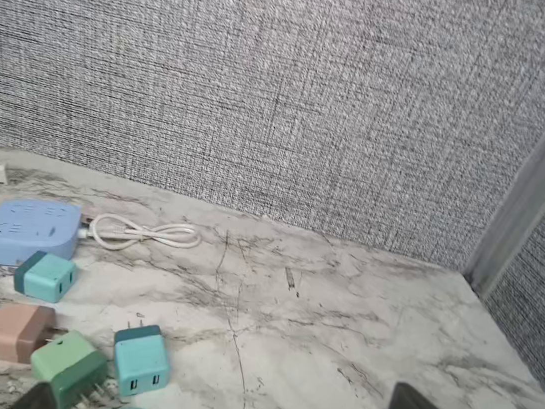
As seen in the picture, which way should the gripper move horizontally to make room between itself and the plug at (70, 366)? right
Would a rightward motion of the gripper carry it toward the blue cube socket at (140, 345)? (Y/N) N
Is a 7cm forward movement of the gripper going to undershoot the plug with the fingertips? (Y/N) Y
